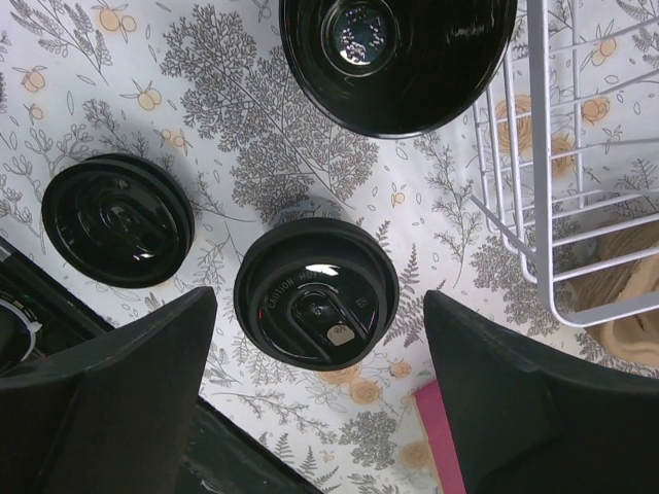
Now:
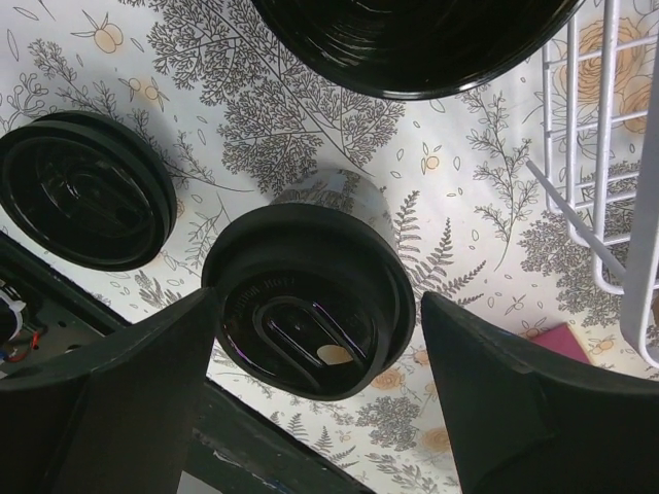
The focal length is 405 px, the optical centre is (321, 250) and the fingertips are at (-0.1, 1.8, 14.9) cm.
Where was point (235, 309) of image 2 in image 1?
[271, 299]
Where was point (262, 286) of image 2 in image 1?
[296, 278]
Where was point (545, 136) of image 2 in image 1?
[481, 176]
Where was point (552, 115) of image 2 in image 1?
[485, 162]
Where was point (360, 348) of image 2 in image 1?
[364, 325]
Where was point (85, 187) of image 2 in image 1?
[118, 216]
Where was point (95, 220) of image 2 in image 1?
[121, 245]
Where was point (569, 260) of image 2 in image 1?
[511, 278]
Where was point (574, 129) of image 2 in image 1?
[499, 169]
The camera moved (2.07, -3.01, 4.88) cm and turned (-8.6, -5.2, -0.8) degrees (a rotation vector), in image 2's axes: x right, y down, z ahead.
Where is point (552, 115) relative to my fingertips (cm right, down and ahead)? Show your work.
Same point in image 1: (485, 162)
Lens distortion: small
Without the rotation = (485, 162) rotated by (8.6, 5.2, 0.8) degrees = (540, 93)
Shift in y = 93 - 115 = -22 px
Pixels from centre = 93 - 250 = -157 px
Depth = (focal length * move down - pixels from centre * move ahead) / shift = (405 * (-3.01) - (-157) * 4.88) / (-22) = (-1219.05 - (-766.16)) / (-22) = -452.89 / (-22) = 20.6 cm
Right of the camera ~ 11.9 cm
Down from the camera ~ -7.0 cm
Offset = (right, down, depth) - fingertips = (11.9, -7.0, 20.6) - (-0.1, 1.8, 14.9) = (12.0, -8.8, 5.7) cm
Between the fingers? no
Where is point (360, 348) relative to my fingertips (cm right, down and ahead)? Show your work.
Same point in image 1: (364, 325)
Lens distortion: small
Without the rotation = (364, 325) rotated by (8.6, 5.2, 0.8) degrees = (400, 265)
Shift in y = 265 - 348 = -83 px
Pixels from centre = 265 - 250 = 15 px
Depth = (focal length * move down - pixels from centre * move ahead) / shift = (405 * (-3.01) - 15 * 4.88) / (-83) = (-1219.05 - 73.2) / (-83) = -1292.25 / (-83) = 15.6 cm
Right of the camera = (x - centre x) * depth / focal length = (360 - 321) * 15.6 / 405 = 1.5 cm
Down from the camera = (y - centre y) * depth / focal length = (348 - 250) * 15.6 / 405 = 3.8 cm
Offset = (right, down, depth) - fingertips = (1.5, 3.8, 15.6) - (-0.1, 1.8, 14.9) = (1.6, 2.0, 0.7) cm
Between the fingers? maybe
